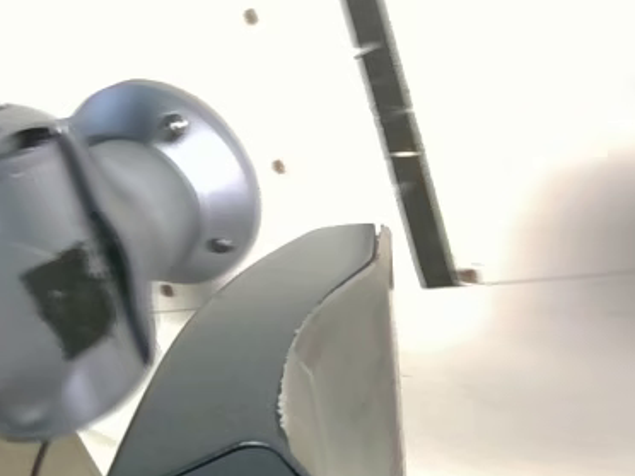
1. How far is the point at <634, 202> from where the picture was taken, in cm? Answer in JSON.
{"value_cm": 26.8}
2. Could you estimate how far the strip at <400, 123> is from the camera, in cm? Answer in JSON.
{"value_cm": 29.2}
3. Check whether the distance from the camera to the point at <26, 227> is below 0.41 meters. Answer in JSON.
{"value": true}
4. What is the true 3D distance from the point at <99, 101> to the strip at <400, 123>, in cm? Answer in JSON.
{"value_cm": 14.3}
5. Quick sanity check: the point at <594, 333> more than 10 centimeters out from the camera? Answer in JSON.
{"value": true}
